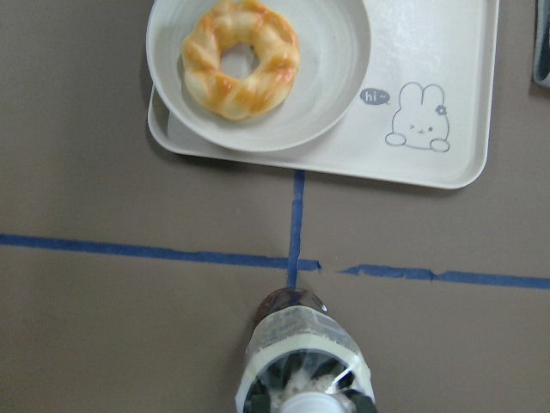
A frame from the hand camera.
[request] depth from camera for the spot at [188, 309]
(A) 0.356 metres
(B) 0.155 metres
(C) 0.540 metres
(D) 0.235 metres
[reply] A
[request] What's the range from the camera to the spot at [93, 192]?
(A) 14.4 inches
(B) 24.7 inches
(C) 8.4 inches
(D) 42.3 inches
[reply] A
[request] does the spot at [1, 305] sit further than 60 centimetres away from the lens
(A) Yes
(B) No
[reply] B
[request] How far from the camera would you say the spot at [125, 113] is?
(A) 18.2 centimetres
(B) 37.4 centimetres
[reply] B
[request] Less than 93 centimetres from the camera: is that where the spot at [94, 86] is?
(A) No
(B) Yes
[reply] B
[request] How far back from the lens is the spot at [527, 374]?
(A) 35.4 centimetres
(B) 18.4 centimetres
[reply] A
